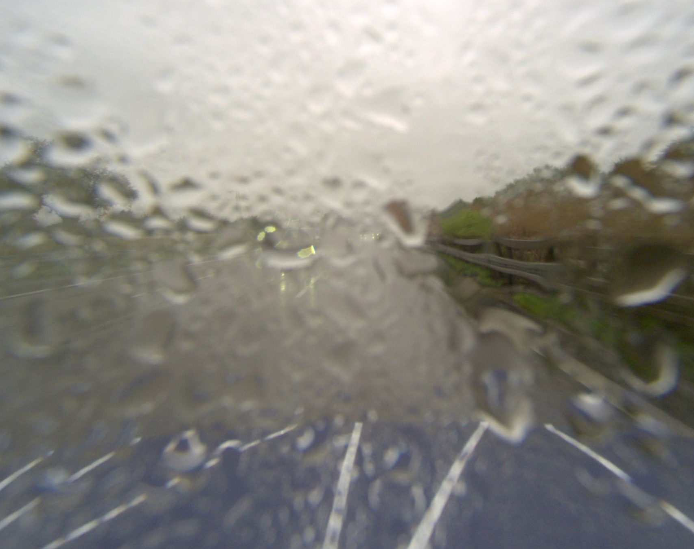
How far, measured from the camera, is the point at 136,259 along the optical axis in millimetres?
26317

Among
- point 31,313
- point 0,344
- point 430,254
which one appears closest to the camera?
point 0,344

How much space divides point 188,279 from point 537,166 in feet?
228

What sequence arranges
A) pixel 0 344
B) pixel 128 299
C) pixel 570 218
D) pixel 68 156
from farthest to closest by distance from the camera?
pixel 68 156
pixel 128 299
pixel 570 218
pixel 0 344

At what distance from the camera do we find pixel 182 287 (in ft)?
41.3

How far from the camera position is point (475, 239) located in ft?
37.1

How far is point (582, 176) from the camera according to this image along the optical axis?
53492 mm

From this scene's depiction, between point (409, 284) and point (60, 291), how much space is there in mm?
11590

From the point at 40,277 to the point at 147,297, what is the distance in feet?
31.8

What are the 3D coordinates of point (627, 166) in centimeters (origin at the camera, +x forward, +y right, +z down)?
(4636, 3718, -1425)

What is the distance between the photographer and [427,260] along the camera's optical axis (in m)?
16.7

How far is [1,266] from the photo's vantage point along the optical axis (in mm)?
17977

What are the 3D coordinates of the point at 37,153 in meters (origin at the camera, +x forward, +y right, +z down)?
(44.61, -36.94, -14.61)

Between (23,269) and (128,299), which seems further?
(23,269)

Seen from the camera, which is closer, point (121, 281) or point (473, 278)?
point (473, 278)

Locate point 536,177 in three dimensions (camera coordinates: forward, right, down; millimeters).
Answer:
(63935, 34378, -17574)

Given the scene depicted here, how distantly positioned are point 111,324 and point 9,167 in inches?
2065

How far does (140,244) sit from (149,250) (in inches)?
54.4

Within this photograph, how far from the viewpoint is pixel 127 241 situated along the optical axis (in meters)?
28.9

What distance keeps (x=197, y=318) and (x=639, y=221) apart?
826 cm

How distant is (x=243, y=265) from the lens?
20372 millimetres

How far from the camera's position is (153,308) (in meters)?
8.85

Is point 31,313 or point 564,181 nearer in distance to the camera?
point 31,313
